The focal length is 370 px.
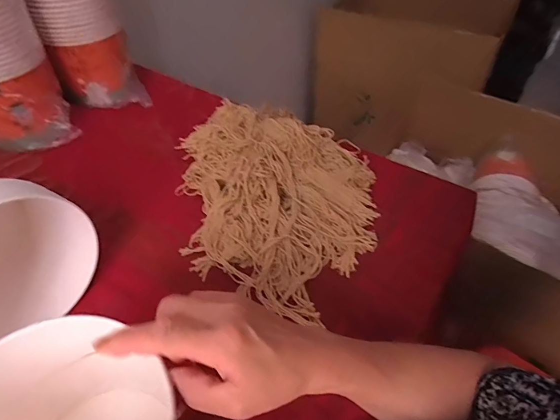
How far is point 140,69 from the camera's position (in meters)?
0.848

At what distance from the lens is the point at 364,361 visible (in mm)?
302

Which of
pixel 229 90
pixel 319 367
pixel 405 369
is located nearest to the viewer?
pixel 319 367

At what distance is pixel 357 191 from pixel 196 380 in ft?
1.229

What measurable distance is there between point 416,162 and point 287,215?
2.490 feet

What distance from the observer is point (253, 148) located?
1.745ft

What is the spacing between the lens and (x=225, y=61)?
813 millimetres

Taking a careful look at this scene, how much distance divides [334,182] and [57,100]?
1.661 feet

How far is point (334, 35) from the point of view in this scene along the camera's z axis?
1.399 metres

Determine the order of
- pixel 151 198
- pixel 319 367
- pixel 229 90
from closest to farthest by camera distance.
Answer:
pixel 319 367 < pixel 151 198 < pixel 229 90

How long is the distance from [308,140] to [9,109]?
483mm

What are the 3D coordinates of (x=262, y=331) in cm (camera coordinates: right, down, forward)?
(-1.2, 8.5, 26.2)

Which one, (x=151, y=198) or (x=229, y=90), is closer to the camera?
(x=151, y=198)

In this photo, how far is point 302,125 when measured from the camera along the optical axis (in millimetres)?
572

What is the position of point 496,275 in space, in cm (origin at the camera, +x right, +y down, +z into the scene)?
(39.0, 11.7, 68.2)

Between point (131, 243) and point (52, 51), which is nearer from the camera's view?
point (131, 243)

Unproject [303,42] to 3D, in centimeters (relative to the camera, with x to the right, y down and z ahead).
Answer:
(9.5, -69.7, 156.5)

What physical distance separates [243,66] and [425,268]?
21.59 inches

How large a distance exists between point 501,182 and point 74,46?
95.6 cm

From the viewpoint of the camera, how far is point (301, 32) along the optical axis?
152.5 cm

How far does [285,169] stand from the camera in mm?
533

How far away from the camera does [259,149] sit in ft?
1.724
